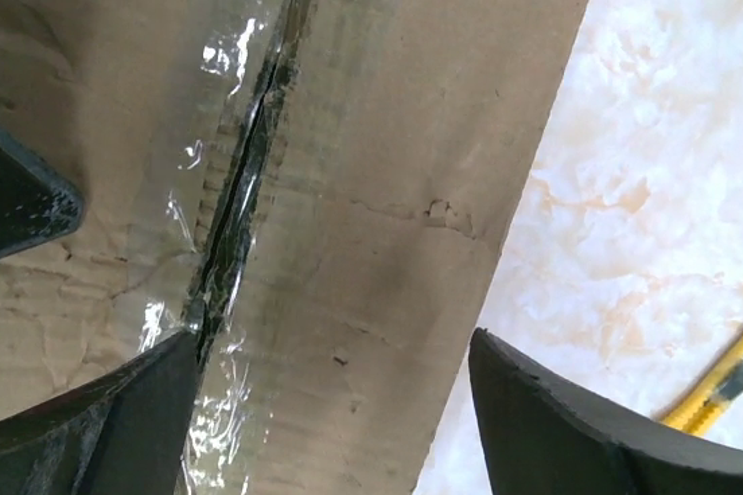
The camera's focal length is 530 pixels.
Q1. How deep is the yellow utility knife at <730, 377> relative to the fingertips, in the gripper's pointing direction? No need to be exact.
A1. 72 mm ahead.

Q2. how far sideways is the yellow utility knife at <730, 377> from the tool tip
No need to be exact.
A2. It comes to 234 mm to the right.

